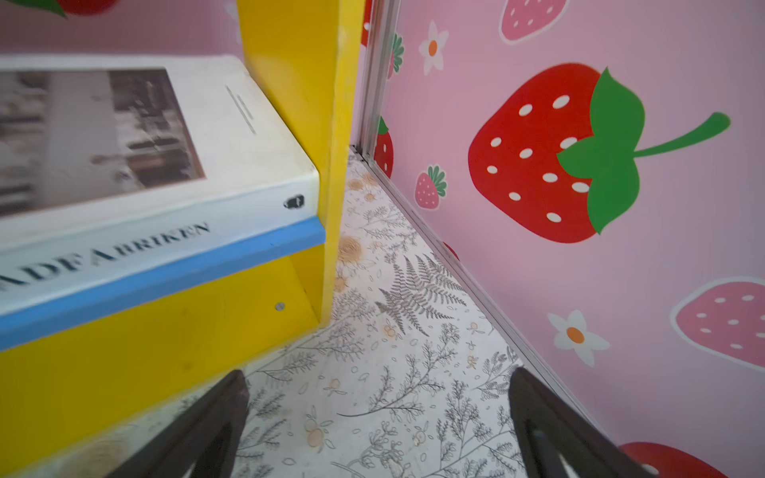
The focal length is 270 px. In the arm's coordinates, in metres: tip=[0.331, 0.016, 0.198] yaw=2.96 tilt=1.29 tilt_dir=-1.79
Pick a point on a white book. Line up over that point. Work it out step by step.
White book: at (231, 136)
Where the gripper would land: (342, 472)
Error right in the picture ≈ -0.100 m
Error up in the picture ≈ 0.140 m
Picture right, in the arm's axes = (cos(yaw), sin(yaw)) = (cos(2.96), sin(2.96)) = (-0.984, 0.181)
Picture up, in the arm's axes = (-sin(yaw), cos(yaw)) = (-0.181, -0.984)
Move = error right · picture right + error up · picture up = -0.100 · (-0.984, 0.181) + 0.140 · (-0.181, -0.984) = (0.073, -0.156) m
Target = tip + move = (0.331, 0.016) + (0.073, -0.156) = (0.404, -0.140) m
Distance to move = √(0.073² + (-0.156)²) = 0.172 m
Lined up before the move (within 0.02 m)? 0.172 ≥ 0.02, so no
